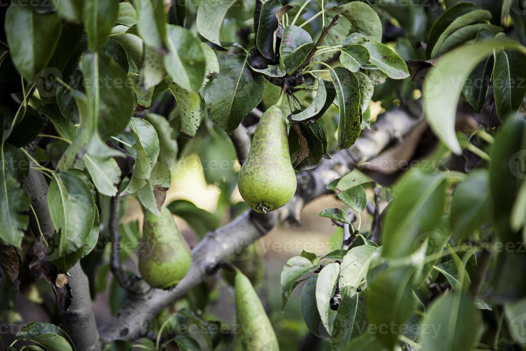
### What's the minimum gripper opening that fits around the small twig at [116, 255] (m)?
0.013 m.

### Is the small twig at [116, 255] farther from the camera than the green pear at [268, 165], or is it the other way around?
The small twig.

### Quick check: how far is the green pear at [268, 165] from the small twig at [116, 255] (m)?
0.327 m.

### How much length does the green pear at [268, 165] have (m)?
0.103 m.

